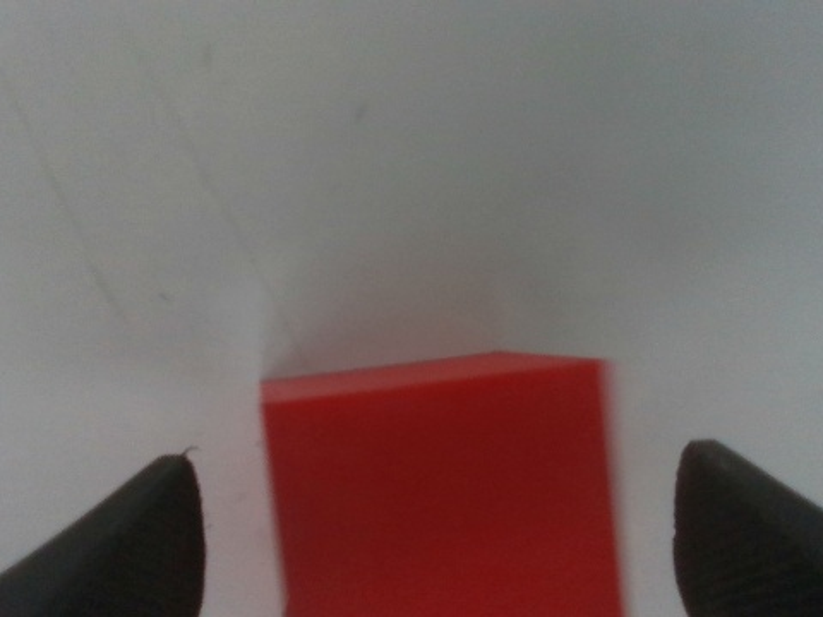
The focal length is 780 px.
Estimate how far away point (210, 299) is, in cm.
15.2
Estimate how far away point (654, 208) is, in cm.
17.0
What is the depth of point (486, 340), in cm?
16.7
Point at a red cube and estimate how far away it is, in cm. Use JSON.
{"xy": [446, 489], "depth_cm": 11.9}
